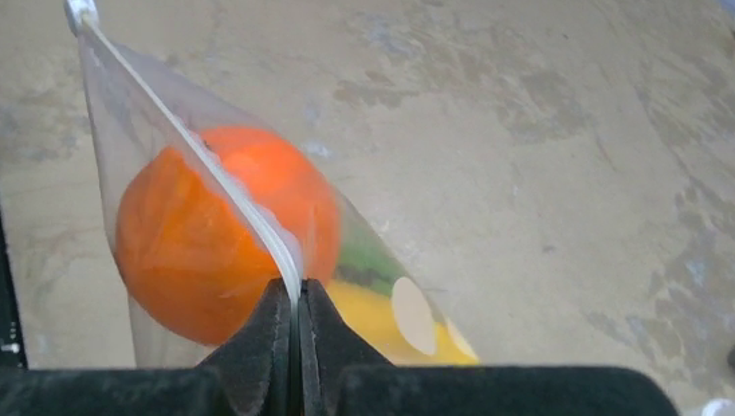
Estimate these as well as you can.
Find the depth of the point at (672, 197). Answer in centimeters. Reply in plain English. From where the picture was taken, the point at (672, 197) is about 48.7 centimeters away.
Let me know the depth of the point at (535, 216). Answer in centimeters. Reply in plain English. The point at (535, 216) appears at a camera distance of 46.5 centimeters.
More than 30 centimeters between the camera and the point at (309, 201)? no
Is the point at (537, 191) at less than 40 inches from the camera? yes
